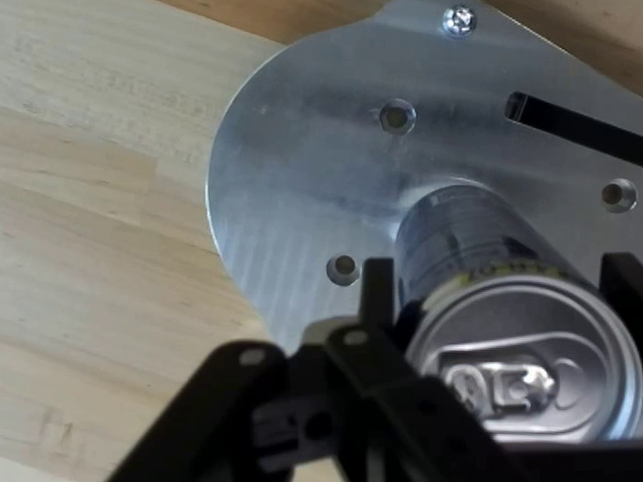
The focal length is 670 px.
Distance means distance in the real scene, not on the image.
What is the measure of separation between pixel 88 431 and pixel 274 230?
0.13 m

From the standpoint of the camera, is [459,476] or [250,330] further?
[250,330]

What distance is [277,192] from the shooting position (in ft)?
0.92

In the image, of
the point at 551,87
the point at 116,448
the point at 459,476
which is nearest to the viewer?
the point at 459,476

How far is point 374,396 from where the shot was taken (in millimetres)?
101

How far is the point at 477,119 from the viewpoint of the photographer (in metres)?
0.27

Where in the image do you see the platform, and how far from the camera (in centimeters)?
(296, 148), 27.5 centimeters

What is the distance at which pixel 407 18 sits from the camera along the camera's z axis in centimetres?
26.4

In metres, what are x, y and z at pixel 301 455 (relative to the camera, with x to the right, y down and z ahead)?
(-0.003, 0.039, 0.122)

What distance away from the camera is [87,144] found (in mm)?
298

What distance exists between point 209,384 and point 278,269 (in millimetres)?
171

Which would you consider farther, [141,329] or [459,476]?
[141,329]

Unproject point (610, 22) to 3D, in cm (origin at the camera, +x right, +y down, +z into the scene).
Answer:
(12.0, -9.1, 26.9)

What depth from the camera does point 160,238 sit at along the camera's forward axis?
301 mm

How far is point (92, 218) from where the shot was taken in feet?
0.99

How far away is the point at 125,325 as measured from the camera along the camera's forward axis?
0.31 m

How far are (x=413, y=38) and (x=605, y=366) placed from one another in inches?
6.67

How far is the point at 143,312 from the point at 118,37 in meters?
0.12
